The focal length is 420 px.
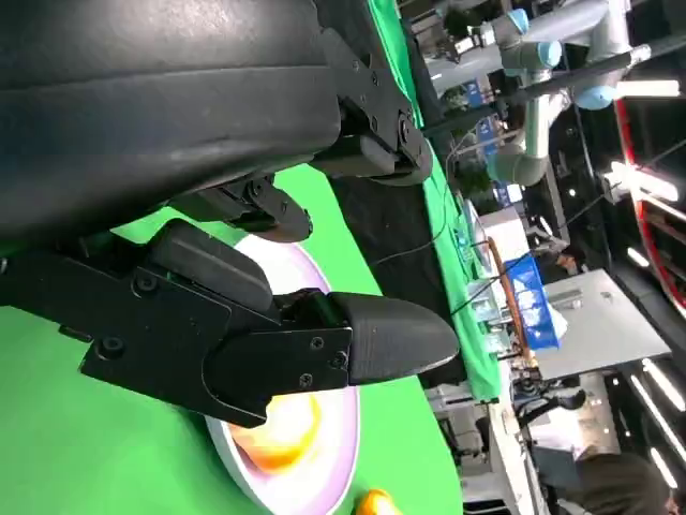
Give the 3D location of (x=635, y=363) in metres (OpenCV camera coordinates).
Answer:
(0.829, 0.303, 1.210)

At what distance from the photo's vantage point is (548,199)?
547.5 centimetres

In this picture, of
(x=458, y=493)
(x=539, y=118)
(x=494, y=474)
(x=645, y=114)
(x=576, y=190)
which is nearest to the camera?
(x=458, y=493)

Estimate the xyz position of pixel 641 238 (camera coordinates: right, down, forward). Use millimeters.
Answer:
(3710, -259, 5298)

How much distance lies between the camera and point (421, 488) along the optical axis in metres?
0.53

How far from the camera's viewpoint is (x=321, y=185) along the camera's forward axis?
1.691 ft

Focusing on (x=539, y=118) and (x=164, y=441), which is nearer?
(x=164, y=441)

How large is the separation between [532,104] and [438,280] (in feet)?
2.65

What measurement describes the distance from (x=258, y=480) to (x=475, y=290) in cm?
83.1

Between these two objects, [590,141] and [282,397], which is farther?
[590,141]

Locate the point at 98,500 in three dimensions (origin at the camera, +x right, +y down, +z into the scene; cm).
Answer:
(-9.7, 9.4, 16.2)

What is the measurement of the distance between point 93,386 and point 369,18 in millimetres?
801

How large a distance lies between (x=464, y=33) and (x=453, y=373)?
109.5 centimetres

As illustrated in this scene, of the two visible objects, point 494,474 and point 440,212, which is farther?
point 494,474

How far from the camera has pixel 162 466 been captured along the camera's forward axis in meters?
0.19

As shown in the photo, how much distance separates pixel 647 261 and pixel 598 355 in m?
5.12

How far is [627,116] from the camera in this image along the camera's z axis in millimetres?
4953

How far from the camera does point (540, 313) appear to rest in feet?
3.37

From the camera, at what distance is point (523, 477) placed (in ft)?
4.25

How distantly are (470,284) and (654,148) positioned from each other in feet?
17.34

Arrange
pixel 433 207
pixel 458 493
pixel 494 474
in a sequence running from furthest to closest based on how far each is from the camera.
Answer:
pixel 494 474
pixel 433 207
pixel 458 493

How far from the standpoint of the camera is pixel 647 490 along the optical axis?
6.488ft

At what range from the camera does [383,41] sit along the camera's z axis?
80.8 cm
